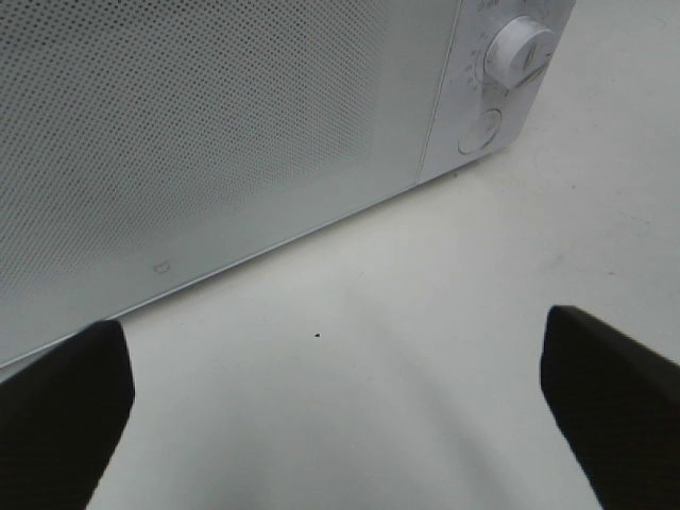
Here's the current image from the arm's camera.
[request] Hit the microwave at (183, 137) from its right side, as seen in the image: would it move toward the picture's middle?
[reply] no
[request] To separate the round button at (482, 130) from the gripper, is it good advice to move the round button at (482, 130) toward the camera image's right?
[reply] yes
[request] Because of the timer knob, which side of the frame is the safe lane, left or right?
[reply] left
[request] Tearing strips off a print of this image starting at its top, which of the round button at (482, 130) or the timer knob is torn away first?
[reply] the timer knob
